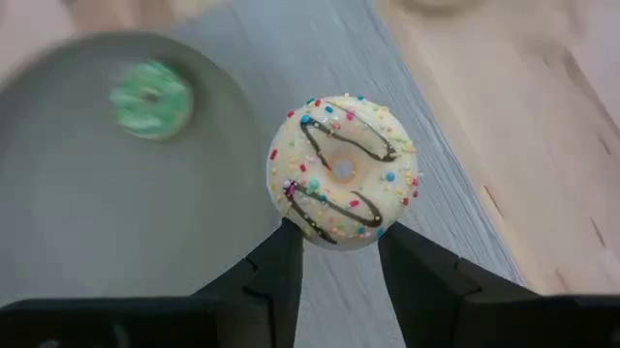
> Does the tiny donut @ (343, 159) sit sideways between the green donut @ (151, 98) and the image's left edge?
no
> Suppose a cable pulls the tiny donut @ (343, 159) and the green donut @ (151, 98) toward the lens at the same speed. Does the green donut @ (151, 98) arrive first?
no
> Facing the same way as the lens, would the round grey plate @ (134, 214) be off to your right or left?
left
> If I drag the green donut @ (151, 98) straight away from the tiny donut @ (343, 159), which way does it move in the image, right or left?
left
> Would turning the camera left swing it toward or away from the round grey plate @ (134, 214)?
toward
